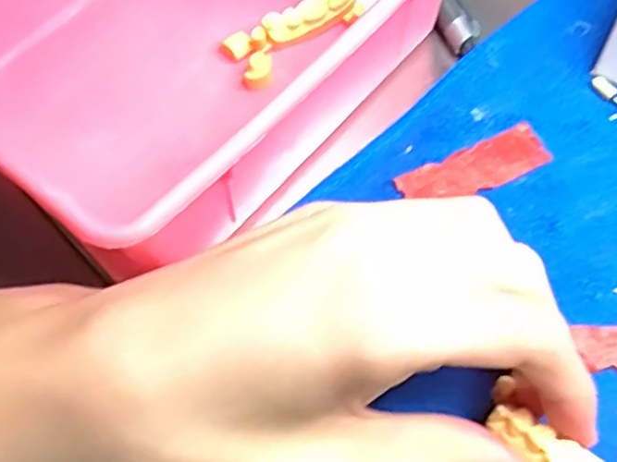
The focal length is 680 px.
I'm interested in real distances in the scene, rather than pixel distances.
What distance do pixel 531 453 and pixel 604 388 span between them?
0.04 m

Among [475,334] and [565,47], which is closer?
[475,334]

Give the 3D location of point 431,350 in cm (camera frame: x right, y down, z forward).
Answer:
(2.8, 2.7, 15.4)

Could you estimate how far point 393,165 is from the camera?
0.26m

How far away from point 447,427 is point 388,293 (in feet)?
0.18

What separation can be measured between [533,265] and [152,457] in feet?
0.37

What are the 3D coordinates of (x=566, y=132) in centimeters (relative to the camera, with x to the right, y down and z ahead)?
(10.0, -3.8, 26.1)

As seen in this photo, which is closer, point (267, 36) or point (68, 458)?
point (68, 458)

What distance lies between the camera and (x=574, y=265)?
0.23 m

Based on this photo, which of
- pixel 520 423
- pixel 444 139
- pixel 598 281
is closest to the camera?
pixel 520 423

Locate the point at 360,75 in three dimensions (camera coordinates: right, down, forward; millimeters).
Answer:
(20, -59, 260)

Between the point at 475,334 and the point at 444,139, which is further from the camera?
the point at 444,139

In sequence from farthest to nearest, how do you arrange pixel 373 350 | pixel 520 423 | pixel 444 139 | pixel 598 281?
1. pixel 444 139
2. pixel 598 281
3. pixel 520 423
4. pixel 373 350

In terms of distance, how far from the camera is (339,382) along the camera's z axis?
0.15 m

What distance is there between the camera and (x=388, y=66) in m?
0.27

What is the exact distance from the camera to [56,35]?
0.30 metres

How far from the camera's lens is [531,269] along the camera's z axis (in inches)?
7.51

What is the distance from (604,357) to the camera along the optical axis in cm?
21.7

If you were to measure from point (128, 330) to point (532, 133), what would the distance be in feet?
0.56

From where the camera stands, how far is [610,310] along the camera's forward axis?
22.7 centimetres

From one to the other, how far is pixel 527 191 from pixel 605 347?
63 mm

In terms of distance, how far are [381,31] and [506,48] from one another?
59 mm

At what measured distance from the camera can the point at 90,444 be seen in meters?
0.16
